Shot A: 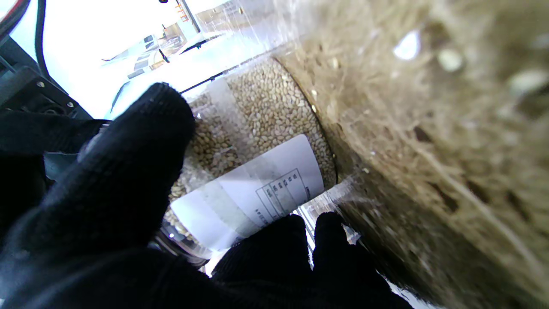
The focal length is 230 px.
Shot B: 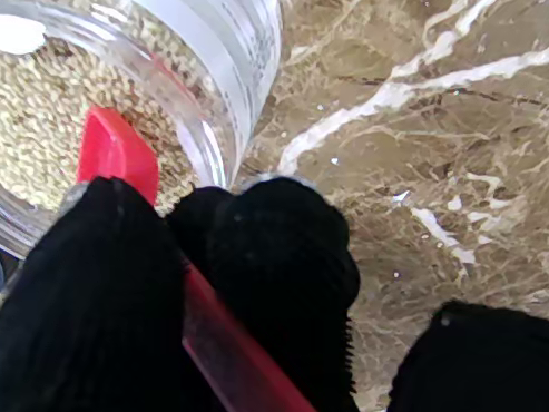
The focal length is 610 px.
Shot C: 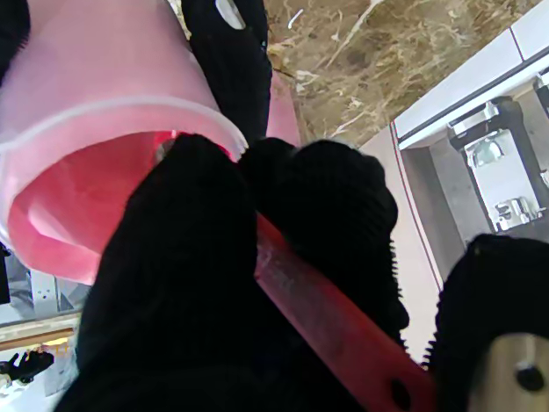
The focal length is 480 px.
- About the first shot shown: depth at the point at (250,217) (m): 0.100
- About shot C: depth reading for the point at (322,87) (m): 0.539
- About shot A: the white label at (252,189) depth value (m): 0.095
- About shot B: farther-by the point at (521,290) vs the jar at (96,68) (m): 0.137
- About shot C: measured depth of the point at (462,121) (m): 0.675
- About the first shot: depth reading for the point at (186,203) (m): 0.092
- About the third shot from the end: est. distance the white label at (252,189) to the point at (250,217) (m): 0.013
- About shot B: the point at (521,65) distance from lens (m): 0.214
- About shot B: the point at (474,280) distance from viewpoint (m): 0.286
